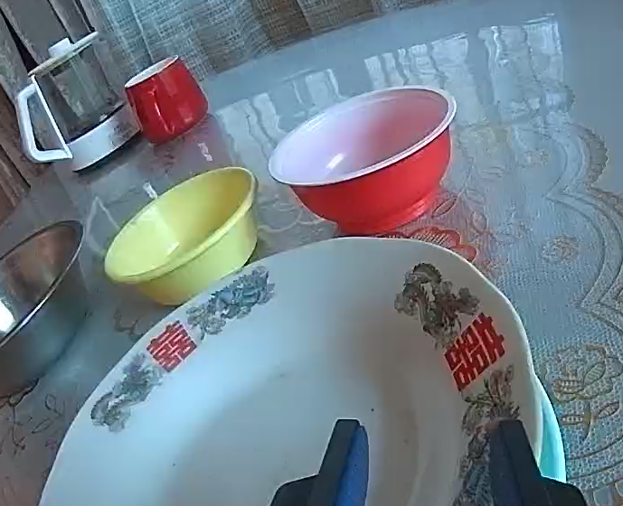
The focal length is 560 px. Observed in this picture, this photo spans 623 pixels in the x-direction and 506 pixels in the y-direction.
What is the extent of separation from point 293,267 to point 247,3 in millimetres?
991

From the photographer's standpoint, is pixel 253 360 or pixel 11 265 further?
pixel 11 265

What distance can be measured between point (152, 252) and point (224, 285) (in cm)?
15.7

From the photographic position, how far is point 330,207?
313 mm

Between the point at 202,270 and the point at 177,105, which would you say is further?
the point at 177,105

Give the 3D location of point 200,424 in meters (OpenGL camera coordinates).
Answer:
(-0.051, -0.073, -0.233)

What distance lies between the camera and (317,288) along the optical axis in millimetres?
234

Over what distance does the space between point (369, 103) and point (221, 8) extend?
0.823 meters

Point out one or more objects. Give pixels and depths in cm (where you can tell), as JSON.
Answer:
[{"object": "steel bowl", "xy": [4, 306], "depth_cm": 43.0}, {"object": "red bowl", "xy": [366, 163]}, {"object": "white kettle", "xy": [74, 98], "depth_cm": 69.9}, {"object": "red mug", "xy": [166, 98], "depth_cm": 63.3}, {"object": "yellow bowl", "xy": [185, 237]}]

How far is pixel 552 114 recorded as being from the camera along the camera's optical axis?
362mm

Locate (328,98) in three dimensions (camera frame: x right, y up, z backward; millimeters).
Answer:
(14, 158, -557)

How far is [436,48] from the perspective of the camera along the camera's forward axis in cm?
56.6

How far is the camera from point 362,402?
0.205m

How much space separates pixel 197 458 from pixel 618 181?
260mm

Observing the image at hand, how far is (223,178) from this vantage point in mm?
391

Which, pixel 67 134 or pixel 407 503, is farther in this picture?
pixel 67 134

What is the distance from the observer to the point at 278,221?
38.7 cm

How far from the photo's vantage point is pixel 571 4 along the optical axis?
1.813 ft
